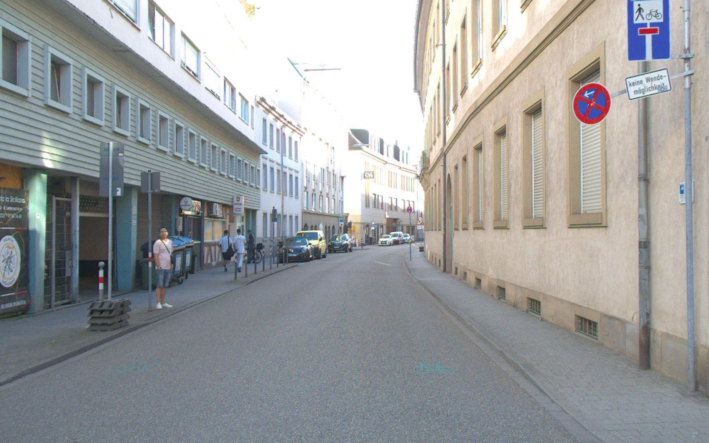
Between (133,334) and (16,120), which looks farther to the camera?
(16,120)

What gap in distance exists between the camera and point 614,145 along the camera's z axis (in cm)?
889

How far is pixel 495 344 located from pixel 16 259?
10012 millimetres

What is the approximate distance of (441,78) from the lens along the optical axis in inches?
1179

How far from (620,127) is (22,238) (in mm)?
11837

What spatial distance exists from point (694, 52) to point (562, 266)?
5081 mm

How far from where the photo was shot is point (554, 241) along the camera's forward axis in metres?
11.7

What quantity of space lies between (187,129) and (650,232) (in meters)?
20.9

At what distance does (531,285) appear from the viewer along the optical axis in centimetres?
1313

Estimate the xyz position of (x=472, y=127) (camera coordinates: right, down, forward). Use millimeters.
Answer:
(3484, -2641, 19702)

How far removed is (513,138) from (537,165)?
1297 mm

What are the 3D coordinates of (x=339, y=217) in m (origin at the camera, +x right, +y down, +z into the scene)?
(-1.72, -0.40, 75.41)

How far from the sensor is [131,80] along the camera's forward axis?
19.8 m

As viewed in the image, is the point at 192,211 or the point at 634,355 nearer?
the point at 634,355

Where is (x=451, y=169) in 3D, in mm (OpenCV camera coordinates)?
(3841, -1961, 26348)

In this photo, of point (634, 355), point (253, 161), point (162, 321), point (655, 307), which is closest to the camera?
point (655, 307)

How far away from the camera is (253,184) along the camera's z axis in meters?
39.6

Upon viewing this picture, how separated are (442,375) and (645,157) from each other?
3349 millimetres

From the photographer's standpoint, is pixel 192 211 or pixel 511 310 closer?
pixel 511 310

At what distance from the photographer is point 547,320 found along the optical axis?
11.8m

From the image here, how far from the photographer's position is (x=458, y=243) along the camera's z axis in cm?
2434

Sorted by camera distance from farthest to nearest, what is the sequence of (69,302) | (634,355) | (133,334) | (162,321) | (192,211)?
(192,211)
(69,302)
(162,321)
(133,334)
(634,355)

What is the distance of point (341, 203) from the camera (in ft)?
255
